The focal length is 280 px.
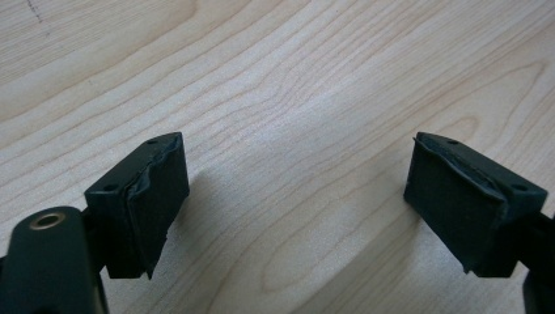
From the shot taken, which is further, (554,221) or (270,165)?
(270,165)

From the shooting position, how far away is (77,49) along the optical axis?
13.0 centimetres

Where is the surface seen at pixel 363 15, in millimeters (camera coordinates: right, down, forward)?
(43, -71, 140)

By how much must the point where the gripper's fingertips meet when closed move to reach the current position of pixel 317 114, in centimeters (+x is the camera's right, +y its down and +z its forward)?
(0.6, -2.4, 0.5)

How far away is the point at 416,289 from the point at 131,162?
3.77 inches

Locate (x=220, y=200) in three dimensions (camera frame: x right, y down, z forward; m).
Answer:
(-0.020, 0.016, 0.103)

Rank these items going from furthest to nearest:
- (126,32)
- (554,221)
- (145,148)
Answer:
(126,32), (145,148), (554,221)

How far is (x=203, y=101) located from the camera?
0.119m

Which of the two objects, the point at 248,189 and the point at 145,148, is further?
the point at 248,189

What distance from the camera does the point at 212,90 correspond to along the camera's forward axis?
0.121 meters

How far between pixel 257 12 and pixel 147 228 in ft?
0.381

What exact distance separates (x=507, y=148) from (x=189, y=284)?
0.130 m

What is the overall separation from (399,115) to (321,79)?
0.120 ft

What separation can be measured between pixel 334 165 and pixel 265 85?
0.150 ft

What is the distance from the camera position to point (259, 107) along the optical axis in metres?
0.118

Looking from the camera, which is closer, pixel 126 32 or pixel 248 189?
pixel 248 189

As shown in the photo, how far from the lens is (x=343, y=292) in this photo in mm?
92

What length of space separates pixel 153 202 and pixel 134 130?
0.176 ft

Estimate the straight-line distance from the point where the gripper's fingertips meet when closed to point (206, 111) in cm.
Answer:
4.7

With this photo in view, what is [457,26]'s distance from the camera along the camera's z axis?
138 millimetres

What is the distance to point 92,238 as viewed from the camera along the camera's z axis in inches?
2.42

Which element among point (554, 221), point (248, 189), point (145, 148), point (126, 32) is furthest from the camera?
point (126, 32)

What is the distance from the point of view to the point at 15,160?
0.107 m

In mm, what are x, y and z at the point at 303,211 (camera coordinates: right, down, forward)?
(10, 20, 102)

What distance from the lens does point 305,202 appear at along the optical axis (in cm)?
10.3

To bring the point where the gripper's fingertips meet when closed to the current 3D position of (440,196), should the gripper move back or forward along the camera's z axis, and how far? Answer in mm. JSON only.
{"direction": "back", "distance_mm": 35}

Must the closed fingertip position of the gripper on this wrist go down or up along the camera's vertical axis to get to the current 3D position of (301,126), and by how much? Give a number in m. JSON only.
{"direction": "up", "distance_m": 0.019}
